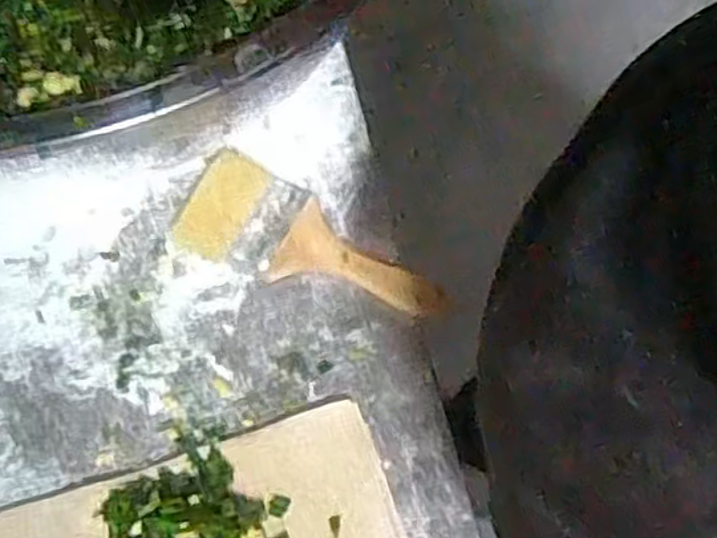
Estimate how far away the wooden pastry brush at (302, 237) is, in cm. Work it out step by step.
Edge pixels: (200, 174), (433, 314)
Physical span parallel to the image plane ~ 18.3 cm
Apparent span = sqrt((433 - 200)**2 + (314 - 174)**2) = 272 px
Focal length ~ 840 px
Distance = focal length * physical span / apparent span = 840 * 18.3 / 272 = 56.5 cm
